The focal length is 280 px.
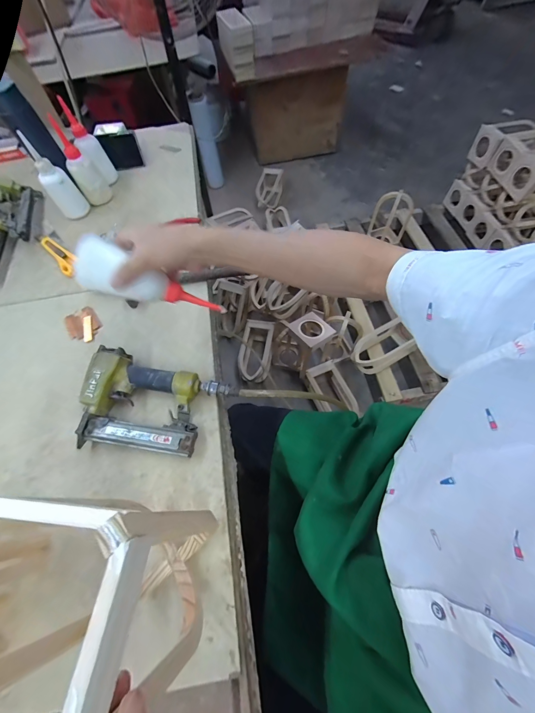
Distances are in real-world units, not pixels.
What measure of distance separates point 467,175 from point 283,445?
1559 millimetres

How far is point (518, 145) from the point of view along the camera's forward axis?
3.557 ft

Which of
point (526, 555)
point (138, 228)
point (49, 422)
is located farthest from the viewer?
point (49, 422)

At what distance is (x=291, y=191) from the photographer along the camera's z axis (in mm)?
1753

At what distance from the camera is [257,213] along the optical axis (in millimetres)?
1879

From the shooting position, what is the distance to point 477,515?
8.11 inches

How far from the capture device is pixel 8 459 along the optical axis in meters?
0.422

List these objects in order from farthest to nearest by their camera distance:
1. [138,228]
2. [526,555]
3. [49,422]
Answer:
1. [49,422]
2. [138,228]
3. [526,555]

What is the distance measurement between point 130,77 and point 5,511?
9.044ft

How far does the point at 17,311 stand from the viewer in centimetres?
54.5

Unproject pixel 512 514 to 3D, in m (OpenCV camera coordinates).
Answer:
(0.163, 0.105, 0.183)

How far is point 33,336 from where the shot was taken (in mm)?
514

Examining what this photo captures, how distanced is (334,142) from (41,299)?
2.063 meters

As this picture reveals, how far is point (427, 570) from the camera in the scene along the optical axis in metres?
0.254

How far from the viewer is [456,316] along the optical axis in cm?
22.2

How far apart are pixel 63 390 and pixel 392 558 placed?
52.6cm

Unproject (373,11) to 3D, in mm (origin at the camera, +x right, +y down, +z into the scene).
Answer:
(641, -2075, 1655)

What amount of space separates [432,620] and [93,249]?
51.3 centimetres

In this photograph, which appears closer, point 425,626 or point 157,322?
point 425,626

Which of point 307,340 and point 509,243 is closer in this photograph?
point 307,340

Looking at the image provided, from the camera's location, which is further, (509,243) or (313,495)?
(509,243)

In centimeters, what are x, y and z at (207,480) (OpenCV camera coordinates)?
(-8.5, 17.6, 39.0)

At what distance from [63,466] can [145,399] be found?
14.6cm
